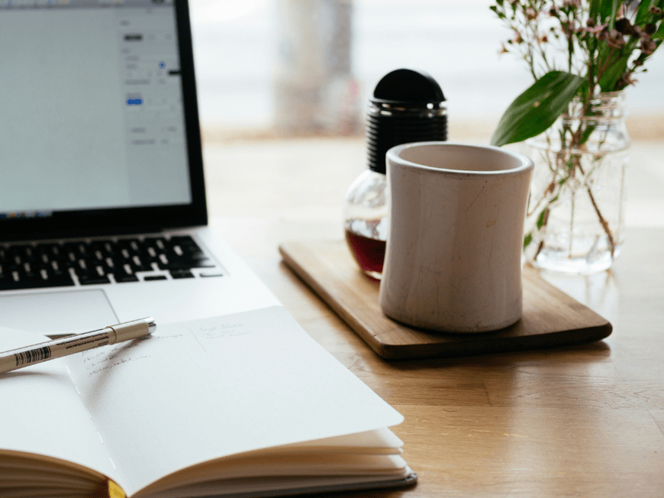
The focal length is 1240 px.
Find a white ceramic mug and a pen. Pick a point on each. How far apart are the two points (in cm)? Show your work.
White ceramic mug: pixel (455, 235), depth ≈ 71.5 cm
Pen: pixel (61, 347), depth ≈ 67.4 cm
Gap across the image ≈ 23.0 cm
Depth gap = 71.5 - 67.4 = 4.1 cm
Total distance = √(gap across the image² + depth gap²) = √(23.0² + 4.1²) = 23.4 cm
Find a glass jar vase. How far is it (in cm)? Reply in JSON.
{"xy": [578, 189], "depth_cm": 85.5}
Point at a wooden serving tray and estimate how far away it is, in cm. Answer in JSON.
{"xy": [417, 342], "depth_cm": 72.9}
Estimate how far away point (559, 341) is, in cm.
75.2
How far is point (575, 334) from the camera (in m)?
0.756
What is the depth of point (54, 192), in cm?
89.1
